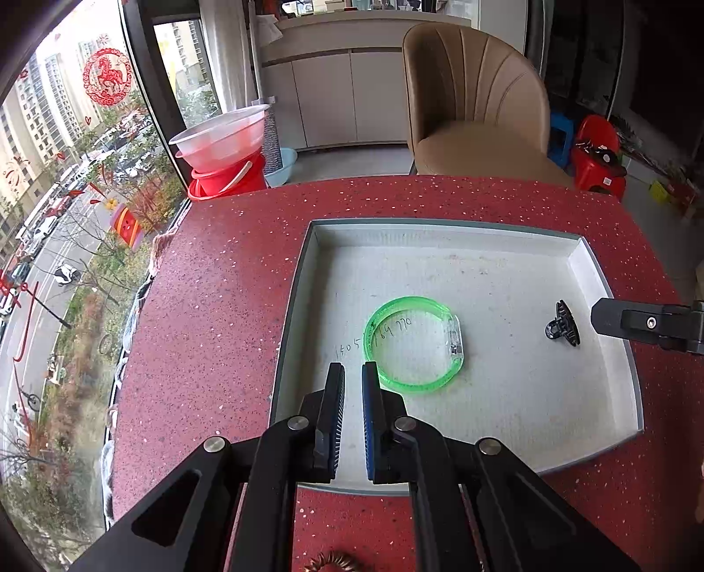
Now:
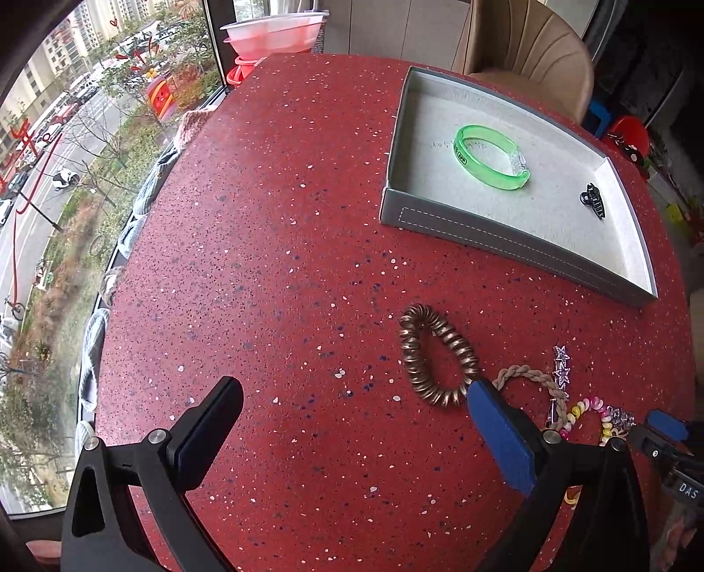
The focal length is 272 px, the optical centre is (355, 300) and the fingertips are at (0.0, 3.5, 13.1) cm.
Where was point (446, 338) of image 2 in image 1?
out of view
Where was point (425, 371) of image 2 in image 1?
out of view
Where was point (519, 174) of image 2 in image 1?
[449, 365]
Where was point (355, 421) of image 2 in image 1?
out of view
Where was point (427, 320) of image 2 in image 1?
[332, 563]
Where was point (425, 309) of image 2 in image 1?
[327, 557]
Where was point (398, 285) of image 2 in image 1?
[308, 531]
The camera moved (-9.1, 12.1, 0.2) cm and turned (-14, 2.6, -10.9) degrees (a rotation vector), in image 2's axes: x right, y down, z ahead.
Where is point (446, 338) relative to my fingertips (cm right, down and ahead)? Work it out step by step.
Same point in image 1: out of view, so can't triangulate
Depth ≈ 14.5 cm
Right of the camera ≈ 5.1 cm
Down from the camera ≈ 2.1 cm
From the fingertips = (right, down, depth) − fingertips = (5.1, 2.1, 14.5) − (0.0, 3.5, 13.1) = (5.1, -1.4, 1.4) cm
Between the fingers? no
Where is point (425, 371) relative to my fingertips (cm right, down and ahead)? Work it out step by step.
Same point in image 1: out of view, so can't triangulate
Depth ≈ 13.6 cm
Right of the camera ≈ 3.7 cm
Down from the camera ≈ 3.7 cm
From the fingertips = (right, down, depth) − fingertips = (3.7, 3.7, 13.6) − (0.0, 3.5, 13.1) = (3.7, 0.2, 0.5) cm
Between the fingers? maybe
